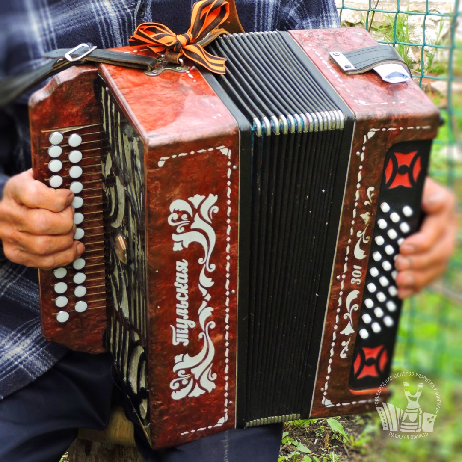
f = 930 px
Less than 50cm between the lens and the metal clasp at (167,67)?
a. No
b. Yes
a.

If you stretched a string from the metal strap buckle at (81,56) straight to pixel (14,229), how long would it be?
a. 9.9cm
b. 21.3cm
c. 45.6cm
b.

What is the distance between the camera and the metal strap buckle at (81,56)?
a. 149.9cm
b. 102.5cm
b.

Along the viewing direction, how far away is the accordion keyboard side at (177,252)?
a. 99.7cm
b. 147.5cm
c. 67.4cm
a.

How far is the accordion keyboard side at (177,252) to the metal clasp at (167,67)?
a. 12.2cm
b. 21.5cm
b.

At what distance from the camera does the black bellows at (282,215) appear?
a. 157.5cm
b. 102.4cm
b.

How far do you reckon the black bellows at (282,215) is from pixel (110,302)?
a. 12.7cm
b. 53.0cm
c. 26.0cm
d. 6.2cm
c.

